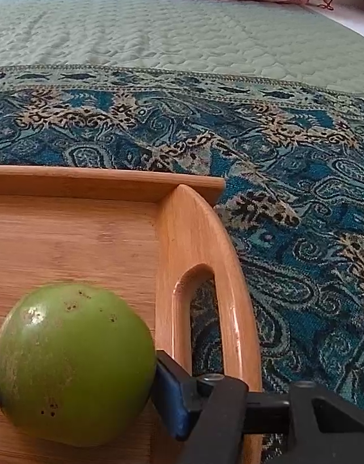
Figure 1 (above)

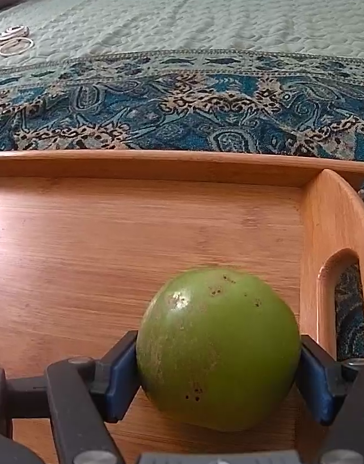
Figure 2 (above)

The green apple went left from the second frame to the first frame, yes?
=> yes
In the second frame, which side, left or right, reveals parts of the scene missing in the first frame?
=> left
